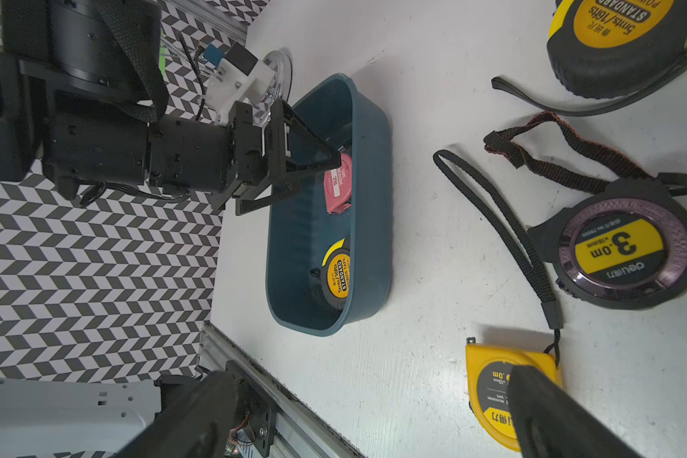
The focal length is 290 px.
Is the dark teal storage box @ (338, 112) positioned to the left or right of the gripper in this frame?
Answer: left
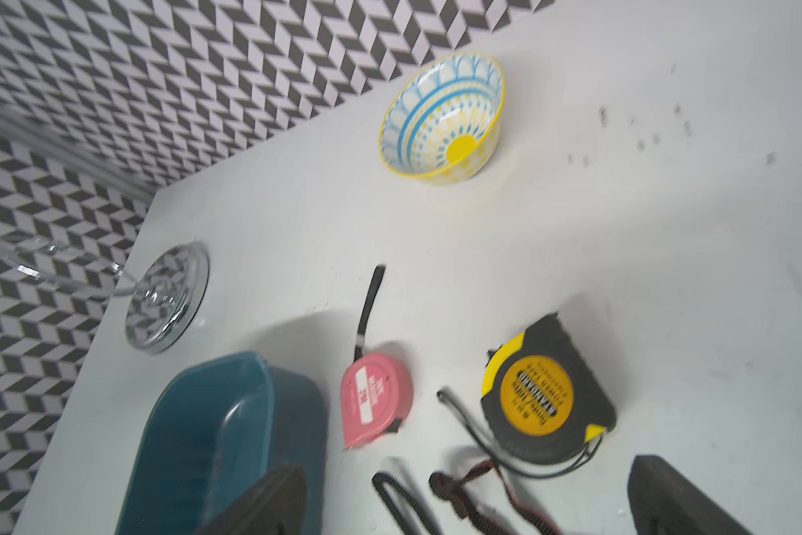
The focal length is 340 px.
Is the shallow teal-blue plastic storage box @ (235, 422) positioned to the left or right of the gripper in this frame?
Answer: left
